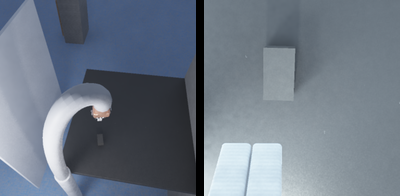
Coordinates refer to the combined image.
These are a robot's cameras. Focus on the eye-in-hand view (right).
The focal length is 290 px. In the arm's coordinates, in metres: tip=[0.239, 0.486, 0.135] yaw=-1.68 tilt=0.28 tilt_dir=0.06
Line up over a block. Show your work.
Block: at (278, 73)
Where the gripper would land: (281, 71)
Gap right in the picture ≈ -0.004 m
Gap up in the picture ≈ -0.001 m
Picture right, in the arm's axes = (cos(yaw), sin(yaw)) = (cos(-1.68), sin(-1.68)) = (-0.109, -0.994)
Picture up, in the arm's axes = (-sin(yaw), cos(yaw)) = (0.994, -0.109)
Move = gap right × picture right + gap up × picture up = -0.004 × (-0.109, -0.994) + (-0.001) × (0.994, -0.109) = (-0.001, 0.004) m
New position = tip + move = (0.239, 0.486) + (-0.001, 0.004) = (0.238, 0.490) m
Distance to move = √((-0.001)² + 0.004²) = 0.004 m
Lined up to begin with (within 0.02 m)? 0.004 < 0.02, so yes
